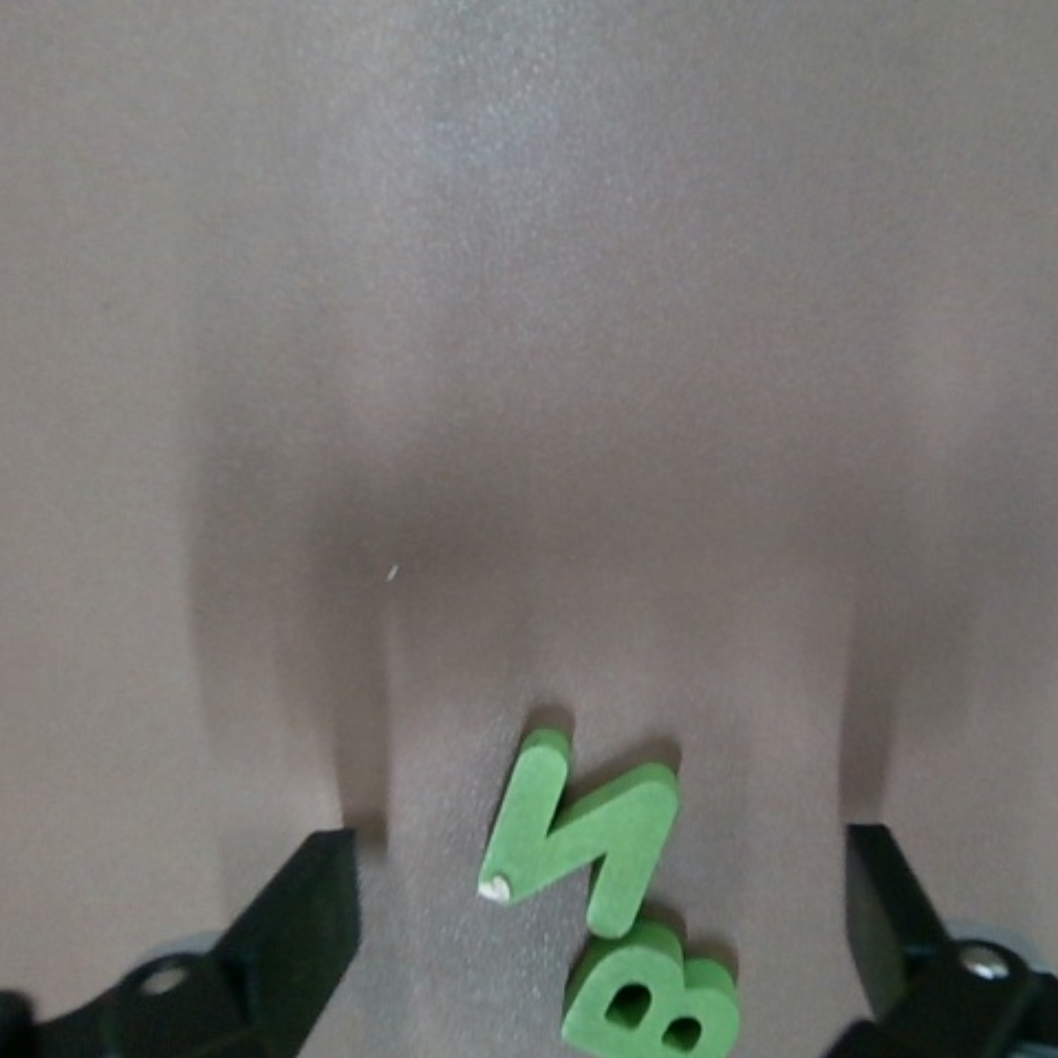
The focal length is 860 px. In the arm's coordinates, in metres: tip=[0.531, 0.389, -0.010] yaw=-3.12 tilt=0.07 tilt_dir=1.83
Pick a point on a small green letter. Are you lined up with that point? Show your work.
Small green letter: at (616, 832)
Going straight down, the gripper lands at: (601, 842)
Gap right in the image ≈ 0.003 m
Gap up in the image ≈ 0.010 m
Image right, in the arm's axes = (cos(yaw), sin(yaw)) = (cos(-3.12), sin(-3.12)) = (-1.000, -0.022)
Image up, in the arm's axes = (-sin(yaw), cos(yaw)) = (0.022, -1.000)
Move = gap right · image right + gap up · image up = 0.003 · (-1.000, -0.022) + 0.010 · (0.022, -1.000) = (-0.003, -0.010) m
Target = tip + move = (0.531, 0.389) + (-0.003, -0.010) = (0.528, 0.379) m
Distance to move = √((-0.003)² + (-0.010)²) = 0.010 m
Lined up (within 0.02 m)? 0.010 < 0.02, so yes
